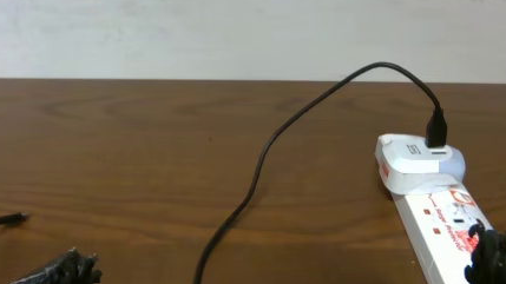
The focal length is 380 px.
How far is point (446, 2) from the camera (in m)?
0.55
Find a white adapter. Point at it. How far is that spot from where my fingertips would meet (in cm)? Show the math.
Where the fingertips would meet: pixel (266, 278), depth ≈ 9.5 cm
White adapter: pixel (421, 173), depth ≈ 32.5 cm
Forward = object depth - fingertip depth = 32.5 - 9.5 = 23.0 cm
Right of the fingertips ≈ 13.1 cm
Down from the fingertips ≈ -0.5 cm
Straight-line distance = √(forward² + right² + down²) = √(23.0² + 13.1² + (-0.5)²) = 26.5 cm
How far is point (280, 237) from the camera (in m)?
0.33
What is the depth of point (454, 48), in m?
0.58
